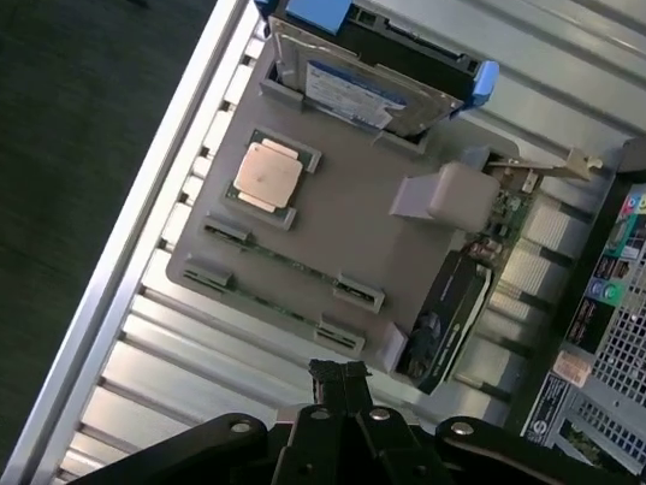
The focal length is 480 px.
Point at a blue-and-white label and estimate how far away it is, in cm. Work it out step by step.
Position in the image: (353, 99)
Edges: (306, 78), (392, 116)
Span in the image = sqrt((392 - 306)^2 + (116 - 78)^2) = 94 px
Actual span: about 5.8 cm
Distance = focal length * actual span / span in the image = 480 * 5.8 / 94 = 29.6 cm
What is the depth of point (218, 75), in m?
0.375
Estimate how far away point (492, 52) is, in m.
0.380
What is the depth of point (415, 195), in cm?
31.5
